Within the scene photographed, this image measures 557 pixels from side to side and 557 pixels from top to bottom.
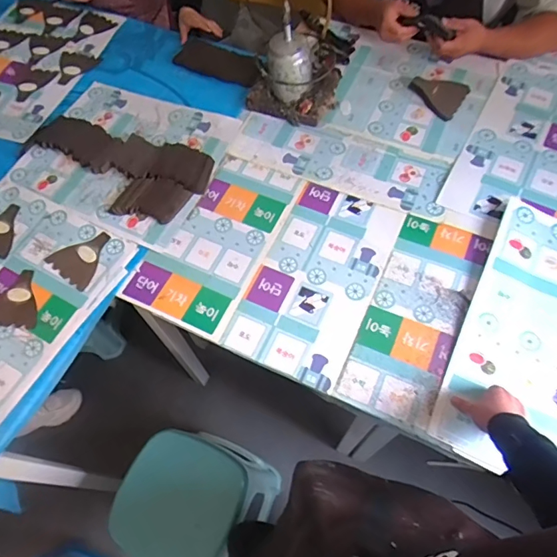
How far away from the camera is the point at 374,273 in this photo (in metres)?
0.928

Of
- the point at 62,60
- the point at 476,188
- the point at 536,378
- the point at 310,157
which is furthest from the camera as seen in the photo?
the point at 62,60

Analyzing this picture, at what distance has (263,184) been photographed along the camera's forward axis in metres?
1.021

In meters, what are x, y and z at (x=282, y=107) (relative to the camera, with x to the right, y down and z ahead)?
(0.009, -0.401, 1.069)

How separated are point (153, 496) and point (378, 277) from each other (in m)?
0.660

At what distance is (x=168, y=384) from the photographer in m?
1.679

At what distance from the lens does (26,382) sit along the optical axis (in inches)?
32.80

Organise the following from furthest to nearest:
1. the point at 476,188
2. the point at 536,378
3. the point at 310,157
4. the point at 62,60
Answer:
the point at 62,60 → the point at 310,157 → the point at 476,188 → the point at 536,378

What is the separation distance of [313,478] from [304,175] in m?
0.641

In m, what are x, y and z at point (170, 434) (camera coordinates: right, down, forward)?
(-0.247, 0.356, 1.022)

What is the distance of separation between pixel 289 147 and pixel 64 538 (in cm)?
132.6

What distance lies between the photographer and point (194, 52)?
3.851ft

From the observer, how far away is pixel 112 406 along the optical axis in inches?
62.95

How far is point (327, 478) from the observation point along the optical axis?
68.4cm

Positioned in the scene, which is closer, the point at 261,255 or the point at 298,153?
the point at 261,255

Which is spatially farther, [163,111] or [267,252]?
[163,111]

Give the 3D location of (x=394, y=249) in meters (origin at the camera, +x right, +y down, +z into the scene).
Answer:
(0.241, -0.059, 0.947)

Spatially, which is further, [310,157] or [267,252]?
[310,157]

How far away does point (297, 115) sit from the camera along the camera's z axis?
42.15 inches

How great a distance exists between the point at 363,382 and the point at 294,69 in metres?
0.685

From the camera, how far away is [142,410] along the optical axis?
1.647 m

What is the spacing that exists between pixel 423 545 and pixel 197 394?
134.0 centimetres

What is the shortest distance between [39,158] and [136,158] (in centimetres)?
24.0
